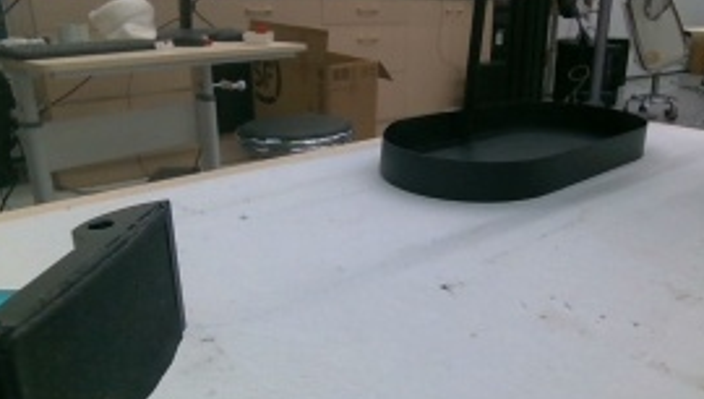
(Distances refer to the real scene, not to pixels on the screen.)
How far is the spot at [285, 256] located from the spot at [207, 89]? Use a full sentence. The straight-line distance between the spot at [285, 256] and the spot at [207, 89] is 175.8 centimeters.
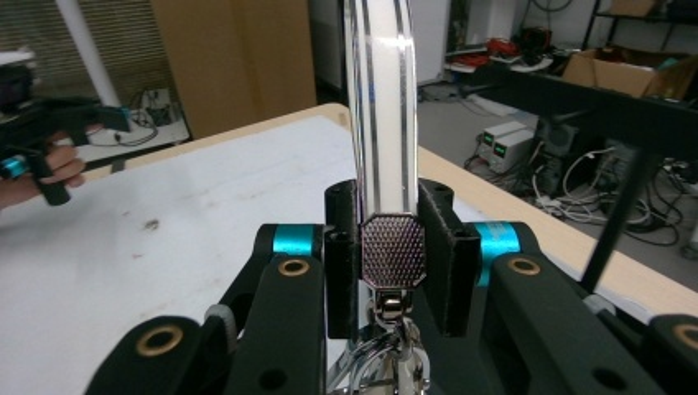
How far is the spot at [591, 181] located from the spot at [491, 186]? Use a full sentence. The straight-line distance between the spot at [591, 181] and the spot at [491, 186] is 140.1 centimeters.
